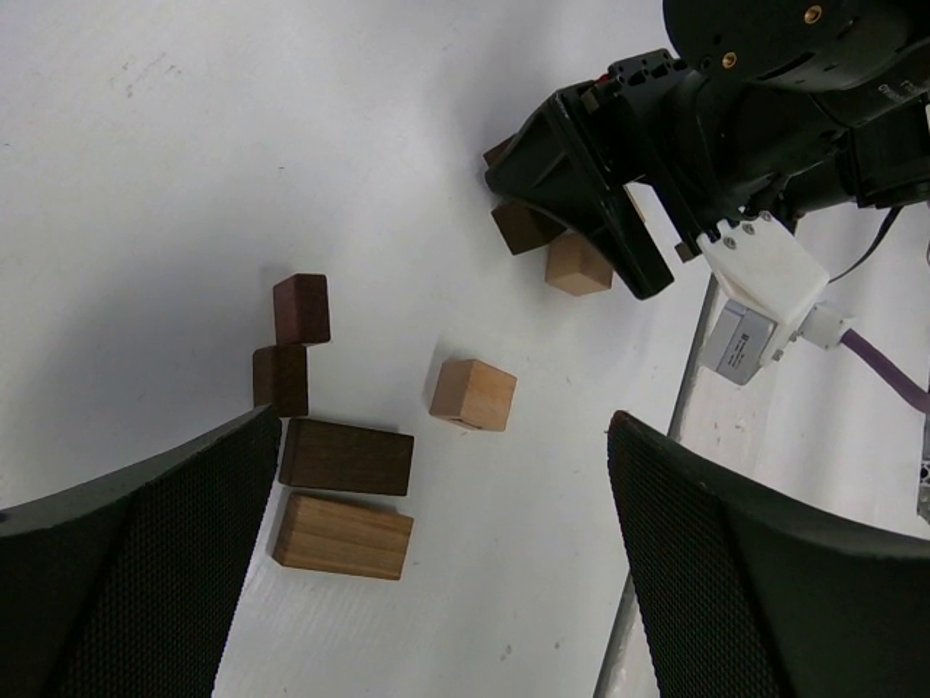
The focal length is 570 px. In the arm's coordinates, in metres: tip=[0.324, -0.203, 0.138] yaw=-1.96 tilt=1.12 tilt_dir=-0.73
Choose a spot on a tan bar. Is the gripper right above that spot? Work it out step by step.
Tan bar: pixel (342, 535)
Spot straight below the gripper: (297, 422)
Error right in the picture ≈ 0.024 m
Error up in the picture ≈ -0.050 m
Picture right, in the arm's axes = (cos(yaw), sin(yaw)) = (cos(-1.96), sin(-1.96)) = (-0.379, -0.925)
Picture up, in the arm's axes = (-sin(yaw), cos(yaw)) = (0.925, -0.379)
Move = error right * picture right + error up * picture up = 0.024 * (-0.379, -0.925) + (-0.050) * (0.925, -0.379) = (-0.055, -0.003) m
Target = tip + move = (0.324, -0.203) + (-0.055, -0.003) = (0.269, -0.206) m
Length of the move = sqrt((-0.055)^2 + (-0.003)^2) = 0.055 m
Lined up (within 0.02 m)? 0.055 >= 0.02, so no
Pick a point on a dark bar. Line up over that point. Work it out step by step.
Dark bar: pixel (346, 455)
Spot straight below the gripper: (297, 422)
Error right in the picture ≈ 0.024 m
Error up in the picture ≈ -0.015 m
Picture right, in the arm's axes = (cos(yaw), sin(yaw)) = (cos(-1.96), sin(-1.96)) = (-0.379, -0.925)
Picture up, in the arm's axes = (-sin(yaw), cos(yaw)) = (0.925, -0.379)
Move = error right * picture right + error up * picture up = 0.024 * (-0.379, -0.925) + (-0.015) * (0.925, -0.379) = (-0.023, -0.017) m
Target = tip + move = (0.324, -0.203) + (-0.023, -0.017) = (0.301, -0.220) m
Length of the move = sqrt((-0.023)^2 + (-0.017)^2) = 0.029 m
Already lined up (within 0.02 m)? 0.029 >= 0.02, so no
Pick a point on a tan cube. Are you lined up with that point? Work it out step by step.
Tan cube: pixel (472, 394)
Spot straight below the gripper: (297, 422)
Error right in the picture ≈ 0.084 m
Error up in the picture ≈ 0.015 m
Picture right, in the arm's axes = (cos(yaw), sin(yaw)) = (cos(-1.96), sin(-1.96)) = (-0.379, -0.925)
Picture up, in the arm's axes = (-sin(yaw), cos(yaw)) = (0.925, -0.379)
Move = error right * picture right + error up * picture up = 0.084 * (-0.379, -0.925) + 0.015 * (0.925, -0.379) = (-0.018, -0.083) m
Target = tip + move = (0.324, -0.203) + (-0.018, -0.083) = (0.306, -0.286) m
Length of the move = sqrt((-0.018)^2 + (-0.083)^2) = 0.085 m
Lined up (within 0.02 m)? 0.085 >= 0.02, so no
